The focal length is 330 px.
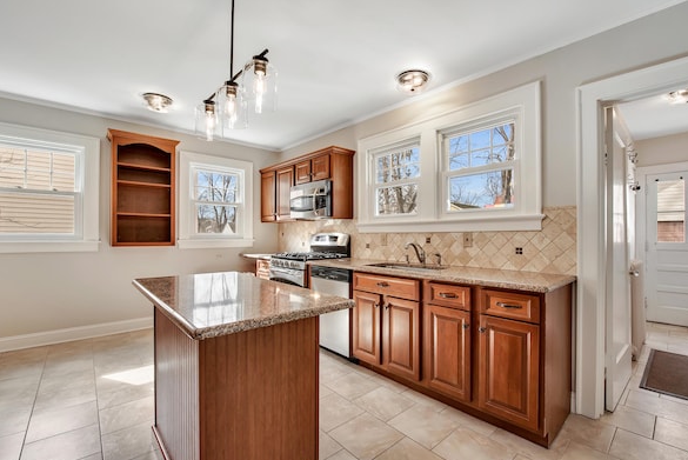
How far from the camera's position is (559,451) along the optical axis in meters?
1.77

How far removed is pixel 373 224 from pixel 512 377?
6.86 ft

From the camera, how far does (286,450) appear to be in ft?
4.58

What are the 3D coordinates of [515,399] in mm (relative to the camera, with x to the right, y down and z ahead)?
(1008, 991, 1877)

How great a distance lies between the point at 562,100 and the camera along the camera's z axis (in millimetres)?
2230

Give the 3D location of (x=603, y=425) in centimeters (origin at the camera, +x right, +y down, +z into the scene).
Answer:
(164, 123, 199)

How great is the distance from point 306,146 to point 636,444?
14.4 feet

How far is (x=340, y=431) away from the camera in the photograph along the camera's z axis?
2.01 meters

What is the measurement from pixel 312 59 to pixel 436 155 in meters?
1.37

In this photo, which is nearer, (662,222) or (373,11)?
(373,11)

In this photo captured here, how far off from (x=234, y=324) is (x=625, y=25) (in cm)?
278

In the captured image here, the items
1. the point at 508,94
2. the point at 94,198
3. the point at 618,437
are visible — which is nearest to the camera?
the point at 618,437

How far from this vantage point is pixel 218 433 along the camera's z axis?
47.9 inches

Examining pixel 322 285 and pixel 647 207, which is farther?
pixel 647 207

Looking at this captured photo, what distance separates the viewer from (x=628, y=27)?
1.96m

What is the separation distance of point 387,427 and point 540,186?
1951 millimetres

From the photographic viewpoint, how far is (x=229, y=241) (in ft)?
15.8

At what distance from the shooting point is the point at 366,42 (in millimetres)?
2347

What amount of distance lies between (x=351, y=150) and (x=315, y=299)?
9.17 feet

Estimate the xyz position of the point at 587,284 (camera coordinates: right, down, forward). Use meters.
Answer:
(1.60, 0.35, 2.08)

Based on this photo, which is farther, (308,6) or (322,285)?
(322,285)

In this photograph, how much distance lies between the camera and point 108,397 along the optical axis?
97.7 inches

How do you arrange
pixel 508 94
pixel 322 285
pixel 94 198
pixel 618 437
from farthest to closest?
pixel 94 198
pixel 322 285
pixel 508 94
pixel 618 437
